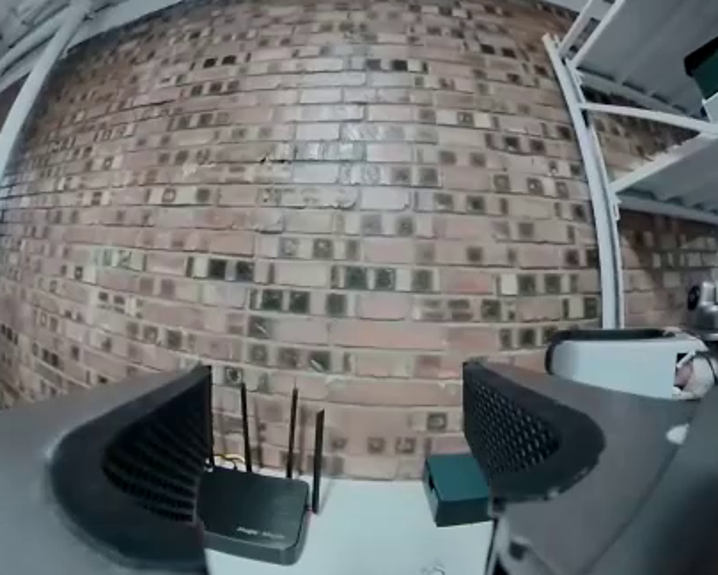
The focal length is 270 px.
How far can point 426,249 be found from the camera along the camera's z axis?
0.562 m

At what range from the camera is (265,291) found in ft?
1.849

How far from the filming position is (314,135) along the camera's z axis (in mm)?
576

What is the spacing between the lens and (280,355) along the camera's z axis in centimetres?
55.8

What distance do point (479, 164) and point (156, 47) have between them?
3.998 ft

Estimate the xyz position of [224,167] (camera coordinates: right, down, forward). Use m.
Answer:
(-0.339, -0.292, 0.576)

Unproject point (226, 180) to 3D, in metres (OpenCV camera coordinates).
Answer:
(-0.328, -0.256, 0.575)

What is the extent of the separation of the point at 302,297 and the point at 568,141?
81.4 centimetres

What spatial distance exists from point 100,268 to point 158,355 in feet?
1.049

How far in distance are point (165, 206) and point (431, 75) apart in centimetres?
80.3

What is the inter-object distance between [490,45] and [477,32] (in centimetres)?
6.6

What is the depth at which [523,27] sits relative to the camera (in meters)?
0.581

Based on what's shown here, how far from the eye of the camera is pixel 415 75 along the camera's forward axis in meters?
0.578

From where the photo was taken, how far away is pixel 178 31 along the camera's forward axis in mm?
598

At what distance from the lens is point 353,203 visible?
1.865ft

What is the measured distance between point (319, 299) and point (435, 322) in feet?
0.803

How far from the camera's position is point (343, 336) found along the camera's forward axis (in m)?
0.558

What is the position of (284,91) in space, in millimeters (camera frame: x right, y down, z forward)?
(-199, -522, 582)
